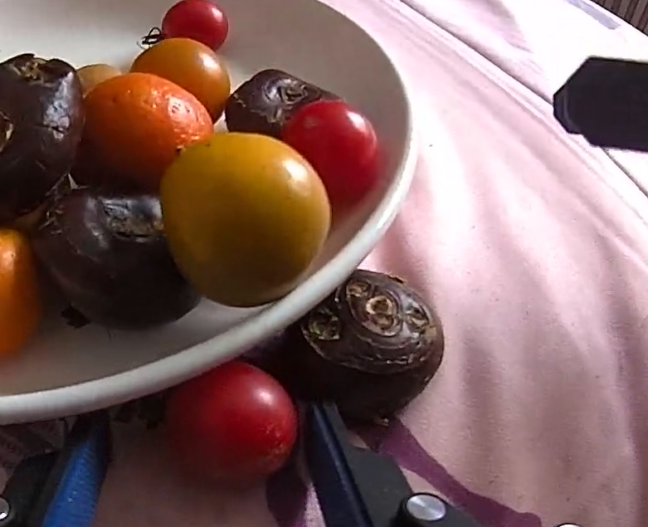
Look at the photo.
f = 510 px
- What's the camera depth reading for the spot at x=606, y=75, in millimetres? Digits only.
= 86
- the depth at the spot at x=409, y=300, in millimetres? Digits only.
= 135
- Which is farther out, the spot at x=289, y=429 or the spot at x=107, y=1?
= spot at x=107, y=1
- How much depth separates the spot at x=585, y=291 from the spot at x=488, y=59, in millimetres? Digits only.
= 109
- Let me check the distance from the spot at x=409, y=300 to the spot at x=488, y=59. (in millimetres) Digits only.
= 212
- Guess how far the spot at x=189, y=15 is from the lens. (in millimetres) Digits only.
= 211
